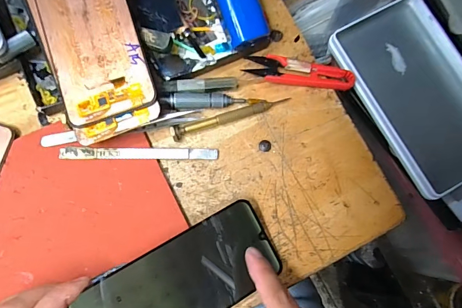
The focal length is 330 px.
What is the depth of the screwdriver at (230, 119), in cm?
28.8
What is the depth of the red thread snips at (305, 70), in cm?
29.8
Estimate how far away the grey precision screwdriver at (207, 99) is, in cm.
28.5
